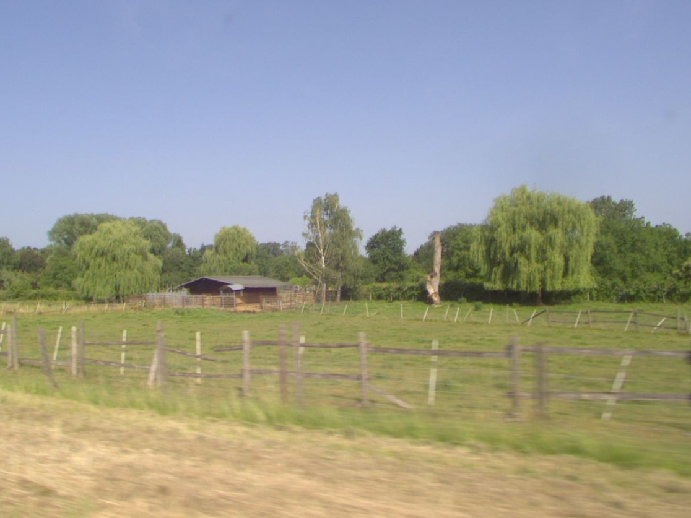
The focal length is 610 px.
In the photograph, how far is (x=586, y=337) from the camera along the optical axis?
122 ft

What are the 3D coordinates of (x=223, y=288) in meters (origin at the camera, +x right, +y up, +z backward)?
(-14.52, -3.32, -71.18)

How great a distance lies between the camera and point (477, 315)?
56764 mm

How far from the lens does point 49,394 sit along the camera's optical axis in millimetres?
10636

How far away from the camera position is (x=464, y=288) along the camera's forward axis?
76.3m

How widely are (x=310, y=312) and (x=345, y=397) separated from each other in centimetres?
5072

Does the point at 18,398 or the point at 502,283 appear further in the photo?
the point at 502,283

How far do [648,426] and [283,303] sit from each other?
6365 centimetres

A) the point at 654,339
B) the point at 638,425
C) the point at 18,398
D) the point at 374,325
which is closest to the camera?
the point at 18,398

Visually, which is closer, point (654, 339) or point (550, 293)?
point (654, 339)

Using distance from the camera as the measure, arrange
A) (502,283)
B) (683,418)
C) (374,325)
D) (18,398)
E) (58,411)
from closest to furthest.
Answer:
1. (58,411)
2. (18,398)
3. (683,418)
4. (374,325)
5. (502,283)

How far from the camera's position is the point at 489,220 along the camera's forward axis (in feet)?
225

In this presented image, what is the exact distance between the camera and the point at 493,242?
68950 mm

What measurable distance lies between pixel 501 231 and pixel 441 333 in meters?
30.4

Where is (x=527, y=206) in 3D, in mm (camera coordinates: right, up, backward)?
(19408, 5380, -68469)

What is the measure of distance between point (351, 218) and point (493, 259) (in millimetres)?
19427

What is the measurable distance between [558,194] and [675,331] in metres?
28.7

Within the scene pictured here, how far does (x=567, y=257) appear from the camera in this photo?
2676 inches

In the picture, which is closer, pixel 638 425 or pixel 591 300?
pixel 638 425

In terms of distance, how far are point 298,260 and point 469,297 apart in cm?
2154

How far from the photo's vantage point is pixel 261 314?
60.7 m

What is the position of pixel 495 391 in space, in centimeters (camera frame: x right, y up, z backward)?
(364, -312, -1515)

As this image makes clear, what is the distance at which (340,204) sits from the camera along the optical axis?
8057 cm
